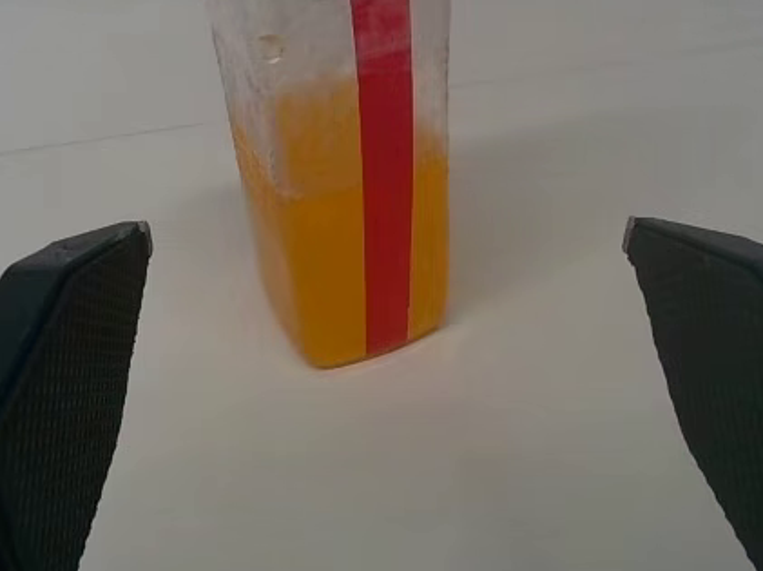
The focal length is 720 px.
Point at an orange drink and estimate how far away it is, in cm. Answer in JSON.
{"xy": [338, 236], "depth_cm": 16.3}
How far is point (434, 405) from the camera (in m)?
0.175
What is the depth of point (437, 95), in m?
0.155
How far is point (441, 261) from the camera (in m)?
0.179
